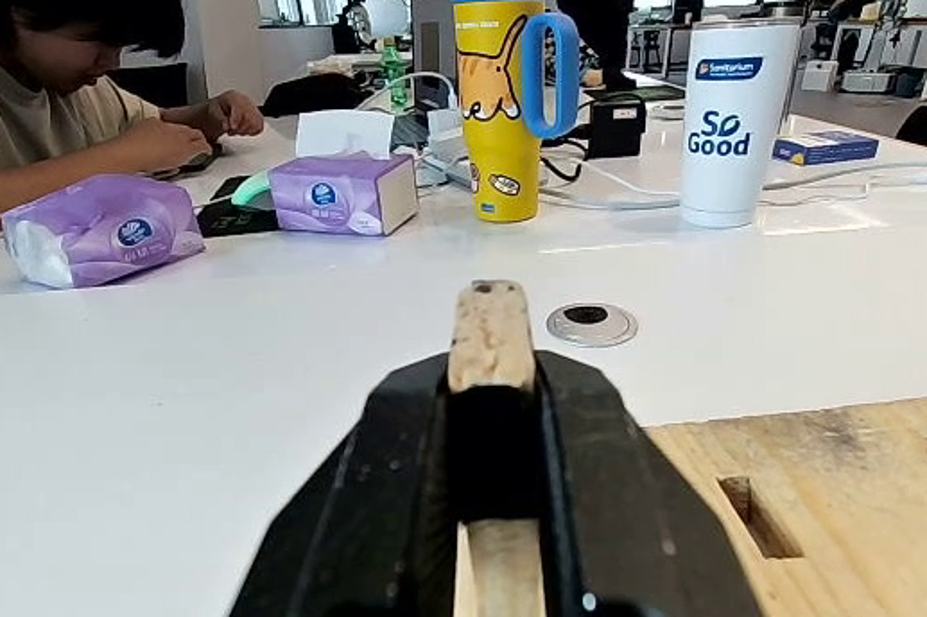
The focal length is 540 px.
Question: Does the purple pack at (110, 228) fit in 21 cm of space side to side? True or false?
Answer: True.

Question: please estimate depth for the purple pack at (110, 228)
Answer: 40.0 cm.

